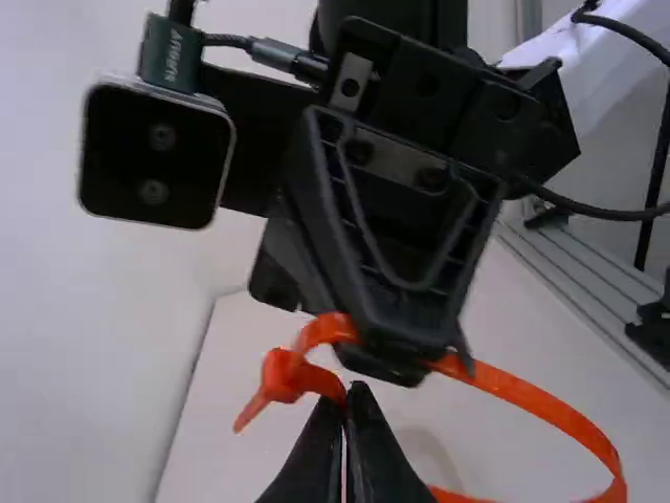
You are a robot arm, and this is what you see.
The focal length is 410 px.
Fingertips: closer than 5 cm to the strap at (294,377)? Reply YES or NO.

YES

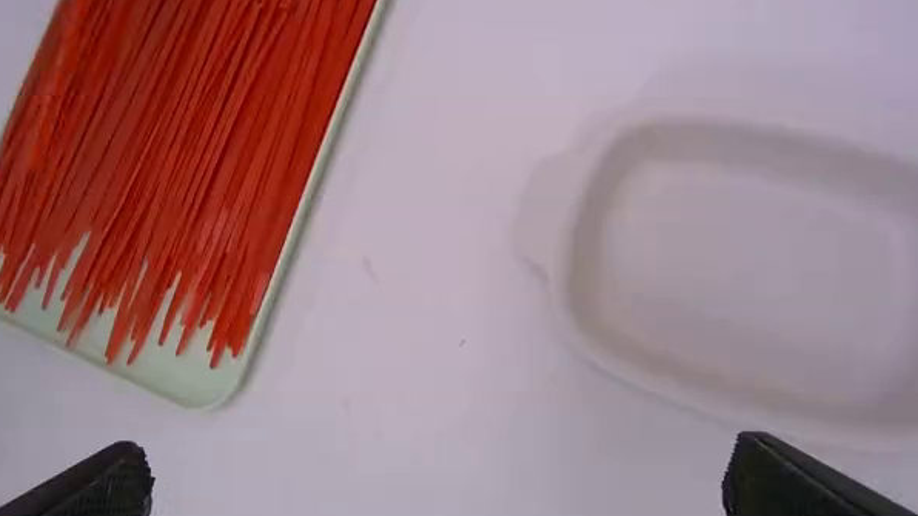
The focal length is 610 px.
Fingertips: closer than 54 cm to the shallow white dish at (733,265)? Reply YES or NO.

YES

